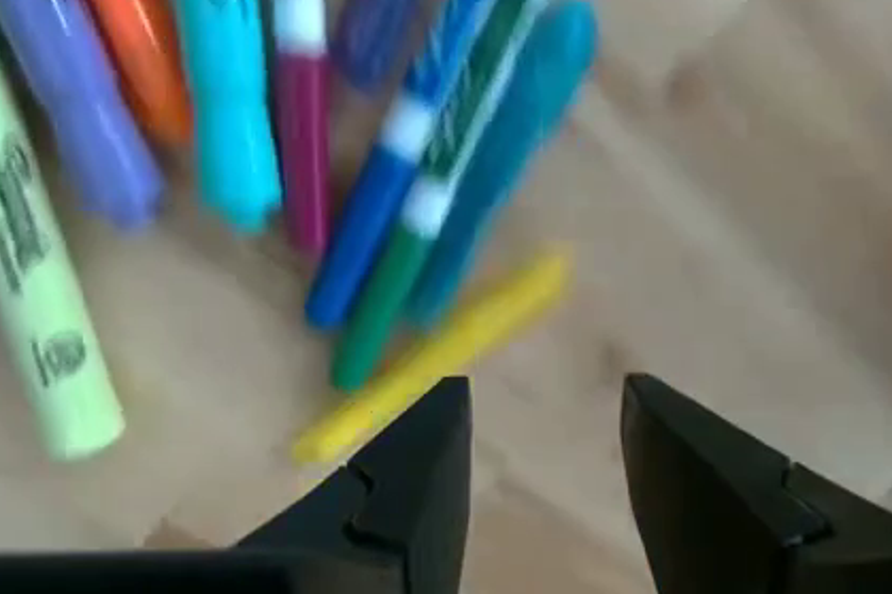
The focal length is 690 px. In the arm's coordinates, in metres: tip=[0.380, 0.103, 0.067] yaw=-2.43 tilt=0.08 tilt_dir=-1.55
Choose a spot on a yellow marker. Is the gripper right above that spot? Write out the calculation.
Yellow marker: pixel (431, 360)
Spot straight below the gripper: (511, 270)
Gap right in the image ≈ -0.022 m
Gap up in the image ≈ -0.022 m
Image right, in the arm's axes = (cos(yaw), sin(yaw)) = (cos(-2.43), sin(-2.43)) = (-0.757, -0.653)
Image up, in the arm's axes = (-sin(yaw), cos(yaw)) = (0.653, -0.757)
Move = gap right · image right + gap up · image up = -0.022 · (-0.757, -0.653) + (-0.022) · (0.653, -0.757) = (0.002, 0.031) m
Goal = tip + move = (0.380, 0.103) + (0.002, 0.031) = (0.382, 0.134) m
Distance to move = √(0.002² + 0.031²) = 0.031 m
Lined up (within 0.02 m)? 0.031 ≥ 0.02, so no
